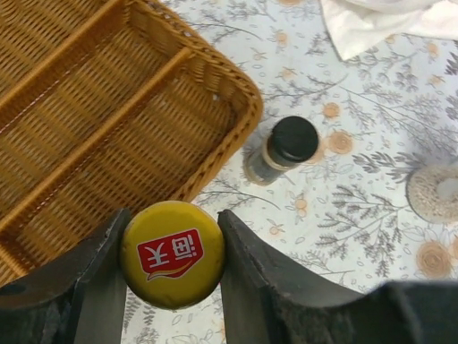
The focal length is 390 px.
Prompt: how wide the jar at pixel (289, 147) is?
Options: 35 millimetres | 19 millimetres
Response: 35 millimetres

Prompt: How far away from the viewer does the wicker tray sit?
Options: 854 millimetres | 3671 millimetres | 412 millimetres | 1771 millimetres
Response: 412 millimetres

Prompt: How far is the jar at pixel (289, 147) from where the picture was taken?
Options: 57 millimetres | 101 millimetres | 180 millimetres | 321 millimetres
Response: 321 millimetres

